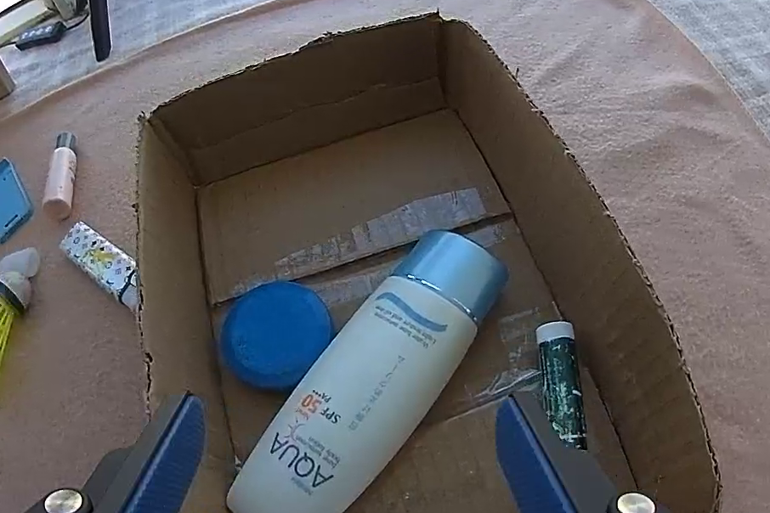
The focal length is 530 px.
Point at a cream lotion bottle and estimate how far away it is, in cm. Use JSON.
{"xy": [385, 369], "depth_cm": 18.6}
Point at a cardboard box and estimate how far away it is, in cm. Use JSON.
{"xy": [309, 166], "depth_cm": 27.6}
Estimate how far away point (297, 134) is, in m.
0.272
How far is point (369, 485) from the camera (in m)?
0.179
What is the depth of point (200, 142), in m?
0.262
